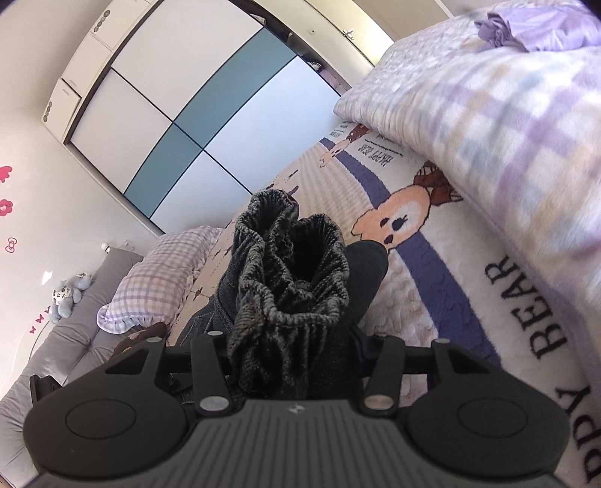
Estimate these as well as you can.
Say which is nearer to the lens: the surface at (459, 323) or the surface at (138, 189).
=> The surface at (459, 323)
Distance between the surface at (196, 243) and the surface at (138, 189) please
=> About 0.97 meters
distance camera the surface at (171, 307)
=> About 0.96 meters
